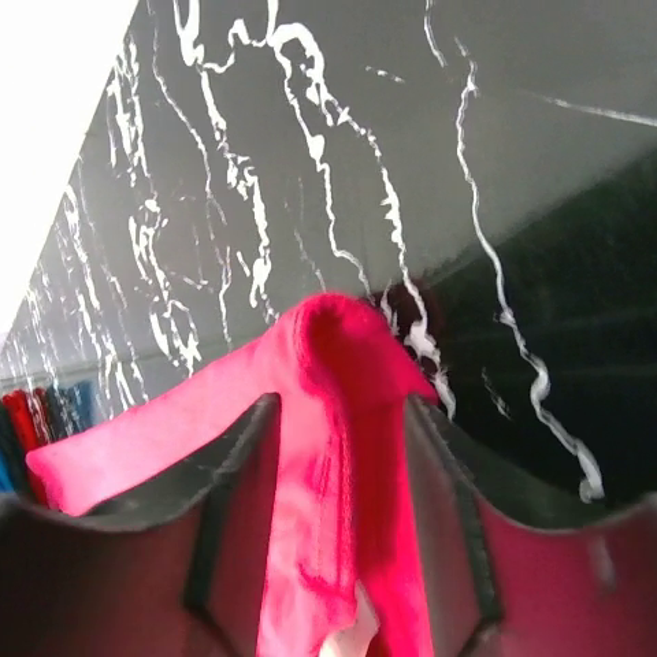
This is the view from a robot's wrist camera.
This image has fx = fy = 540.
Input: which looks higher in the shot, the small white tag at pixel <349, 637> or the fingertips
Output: The fingertips.
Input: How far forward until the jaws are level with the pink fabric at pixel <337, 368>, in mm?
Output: 9 mm.
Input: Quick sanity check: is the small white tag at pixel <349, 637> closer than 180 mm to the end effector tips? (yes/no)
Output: Yes.
